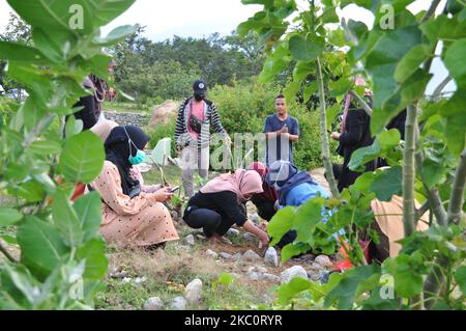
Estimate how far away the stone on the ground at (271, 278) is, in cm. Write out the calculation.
Edge pixels: (262, 276), (279, 279)
True size ~ 12.4 cm
Size in pixels = sqrt((279 - 262)**2 + (279 - 276)**2) = 17 px
Focal length ~ 580 px
Depth = focal length * true size / size in pixels = 580 * 12.4 / 17 = 423.1 cm
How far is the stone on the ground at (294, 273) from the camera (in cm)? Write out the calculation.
Edge pixels: (280, 277), (306, 271)
True size ~ 18.9 cm
Size in pixels = sqrt((306 - 280)**2 + (277 - 271)**2) = 27 px
Depth = focal length * true size / size in pixels = 580 * 18.9 / 27 = 406.0 cm
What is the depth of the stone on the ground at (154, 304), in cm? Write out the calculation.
Edge pixels: (143, 304), (163, 304)
True size ~ 11.2 cm
Size in pixels = 163 - 143 = 20 px
Depth = focal length * true size / size in pixels = 580 * 11.2 / 20 = 324.8 cm
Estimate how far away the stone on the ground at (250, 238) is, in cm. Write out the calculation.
Edge pixels: (243, 234), (256, 241)
True size ~ 14.1 cm
Size in pixels = sqrt((256 - 243)**2 + (241 - 234)**2) = 15 px
Depth = focal length * true size / size in pixels = 580 * 14.1 / 15 = 545.2 cm
